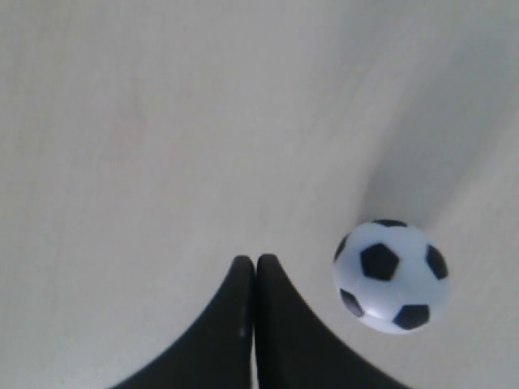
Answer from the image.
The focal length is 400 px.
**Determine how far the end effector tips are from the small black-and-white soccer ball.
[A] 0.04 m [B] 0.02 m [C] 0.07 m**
[A]

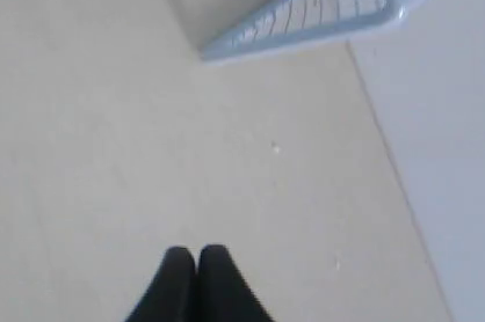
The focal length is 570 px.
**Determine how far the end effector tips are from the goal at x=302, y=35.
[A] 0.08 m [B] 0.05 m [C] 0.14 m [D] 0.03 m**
[C]

